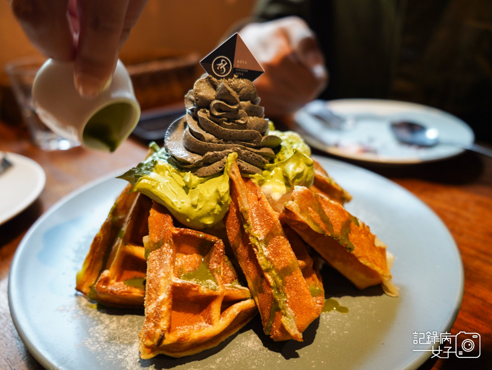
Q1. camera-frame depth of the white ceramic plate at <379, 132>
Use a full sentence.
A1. The z-distance from the camera to the white ceramic plate at <379, 132> is 45.2 centimeters.

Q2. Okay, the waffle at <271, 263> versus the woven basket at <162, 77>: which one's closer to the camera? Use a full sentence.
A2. Of the waffle at <271, 263> and the woven basket at <162, 77>, the camera is closer to the waffle.

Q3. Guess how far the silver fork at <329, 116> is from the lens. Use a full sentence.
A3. The silver fork at <329, 116> sits 46.8 centimeters from the camera.

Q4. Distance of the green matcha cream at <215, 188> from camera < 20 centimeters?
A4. no

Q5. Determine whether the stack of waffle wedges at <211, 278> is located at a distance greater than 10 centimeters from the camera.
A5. yes

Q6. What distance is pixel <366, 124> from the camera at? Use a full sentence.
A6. Seen from the camera, pixel <366, 124> lies at a depth of 47.1 centimeters.

